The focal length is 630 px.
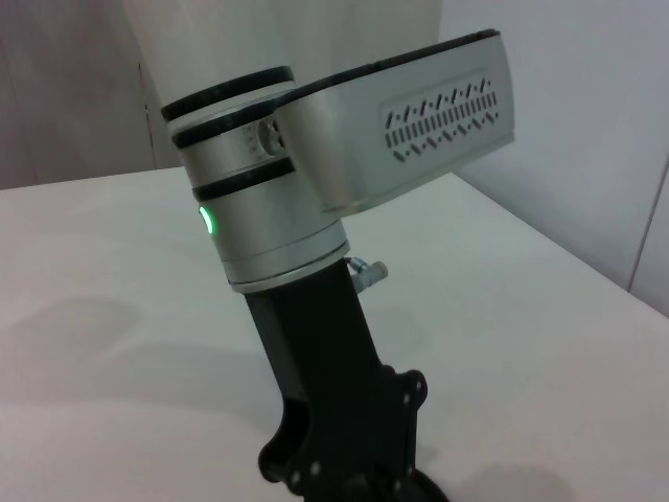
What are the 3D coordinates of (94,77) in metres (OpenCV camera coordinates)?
(-0.514, -0.365, 1.330)

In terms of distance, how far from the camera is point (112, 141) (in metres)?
1.42

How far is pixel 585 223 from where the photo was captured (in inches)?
25.03

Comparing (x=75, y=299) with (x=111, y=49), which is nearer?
(x=75, y=299)

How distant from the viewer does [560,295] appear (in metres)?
0.55

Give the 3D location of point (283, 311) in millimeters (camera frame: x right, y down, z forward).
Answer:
(-24, 24, 260)

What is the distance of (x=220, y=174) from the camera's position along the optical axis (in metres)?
0.25

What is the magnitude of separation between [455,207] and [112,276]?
1.166 ft

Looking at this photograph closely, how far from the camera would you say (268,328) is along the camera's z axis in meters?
0.27

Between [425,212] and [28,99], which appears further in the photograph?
[28,99]

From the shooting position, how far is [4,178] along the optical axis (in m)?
1.29

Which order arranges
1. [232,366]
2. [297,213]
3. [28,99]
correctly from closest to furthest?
[297,213], [232,366], [28,99]

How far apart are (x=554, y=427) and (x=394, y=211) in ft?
1.02

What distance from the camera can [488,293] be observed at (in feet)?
1.78

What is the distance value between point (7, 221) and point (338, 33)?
2.685 ft

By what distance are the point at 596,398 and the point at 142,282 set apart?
0.36 meters

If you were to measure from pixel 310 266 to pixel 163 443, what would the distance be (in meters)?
0.19

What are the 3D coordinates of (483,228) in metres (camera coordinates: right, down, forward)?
(0.145, -0.025, 0.646)

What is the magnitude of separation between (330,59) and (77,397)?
1.03 meters

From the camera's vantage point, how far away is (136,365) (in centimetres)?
44.4

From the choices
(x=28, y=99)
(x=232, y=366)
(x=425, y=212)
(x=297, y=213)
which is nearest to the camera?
(x=297, y=213)

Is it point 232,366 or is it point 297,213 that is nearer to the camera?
point 297,213

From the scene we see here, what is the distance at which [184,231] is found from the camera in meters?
0.61
